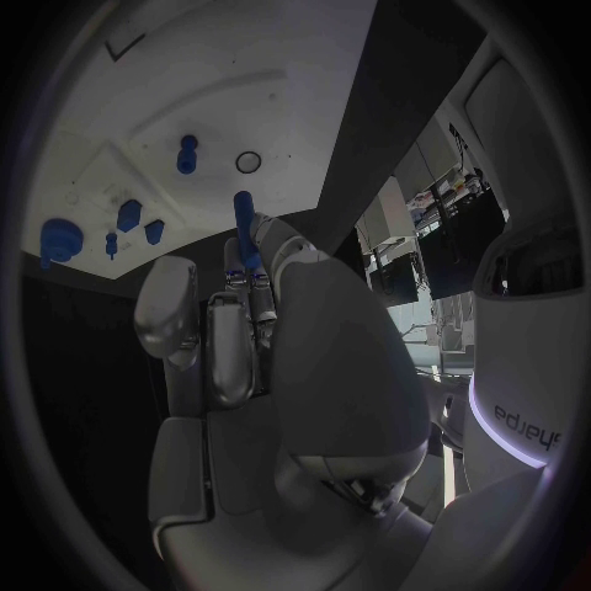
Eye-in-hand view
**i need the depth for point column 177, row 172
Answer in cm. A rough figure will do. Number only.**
10

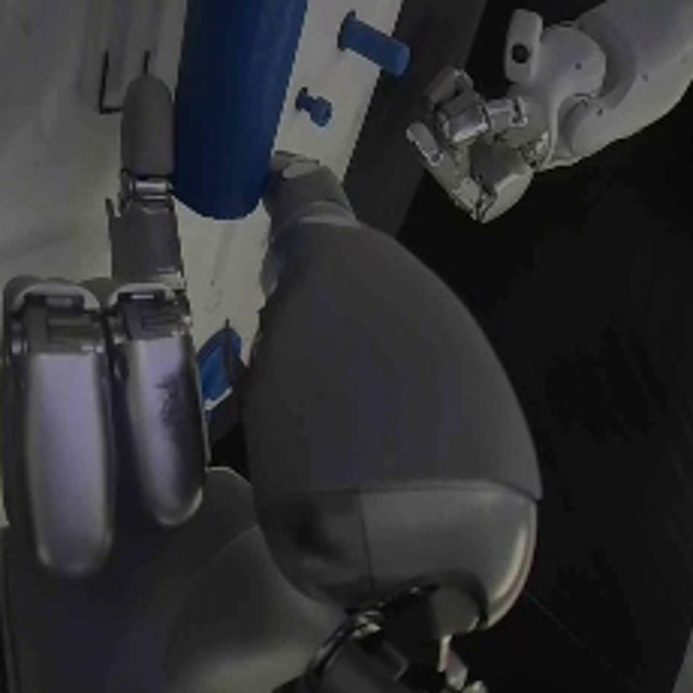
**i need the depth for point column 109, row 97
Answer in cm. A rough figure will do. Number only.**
11

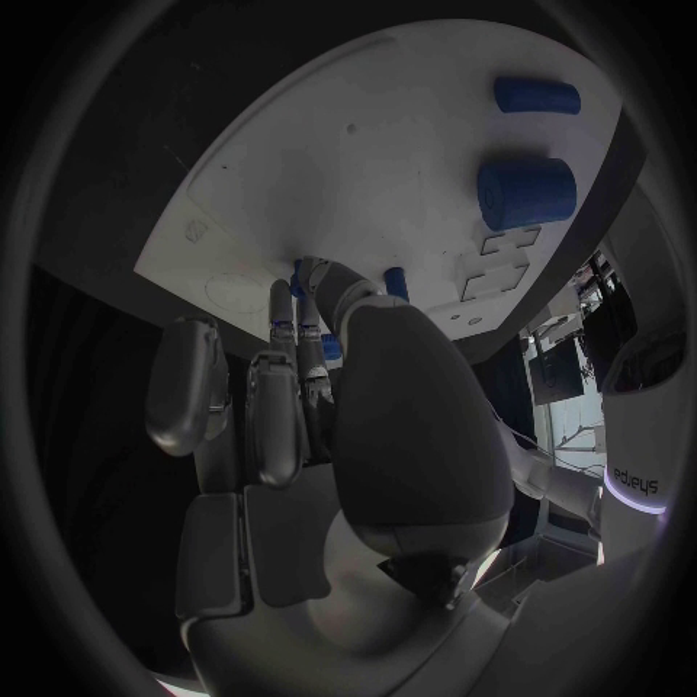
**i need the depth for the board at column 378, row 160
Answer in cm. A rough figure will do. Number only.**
7

